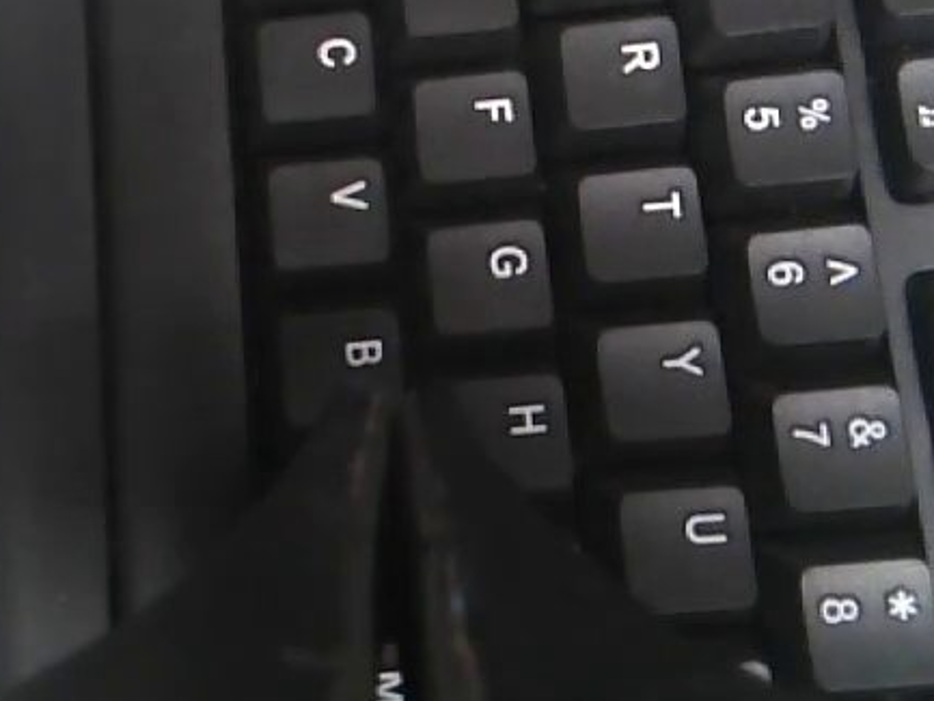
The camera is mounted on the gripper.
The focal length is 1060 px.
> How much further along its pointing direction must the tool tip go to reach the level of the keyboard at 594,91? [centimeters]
Approximately 3.1 cm
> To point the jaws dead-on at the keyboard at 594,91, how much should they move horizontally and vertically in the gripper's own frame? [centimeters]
2.6 cm to the right and 4.2 cm up
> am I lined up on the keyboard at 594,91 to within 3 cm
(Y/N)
N
